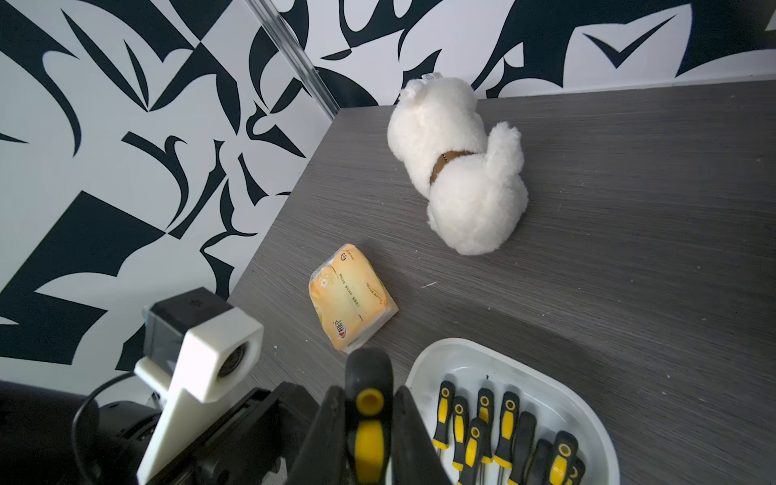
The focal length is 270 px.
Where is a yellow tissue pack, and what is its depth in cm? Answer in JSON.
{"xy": [354, 304], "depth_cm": 38.2}
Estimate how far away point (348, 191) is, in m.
0.566
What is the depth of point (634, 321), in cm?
26.2
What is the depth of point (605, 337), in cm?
26.7
